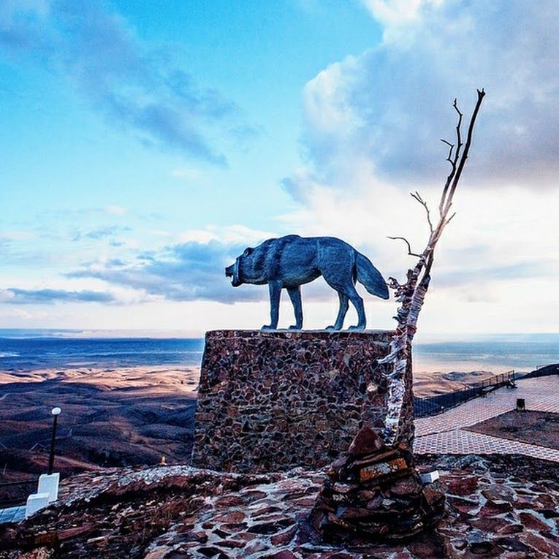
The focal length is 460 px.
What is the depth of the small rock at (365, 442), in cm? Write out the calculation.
Edge pixels: (373, 428), (351, 455)
Physical size ≈ 28.8 cm
Size in pixels = √((373 - 351)² + (455 - 428)²) = 35 px
Distance from the camera = focal length × physical size / size in pixels = 460 × 28.8 / 35 = 378.5 cm
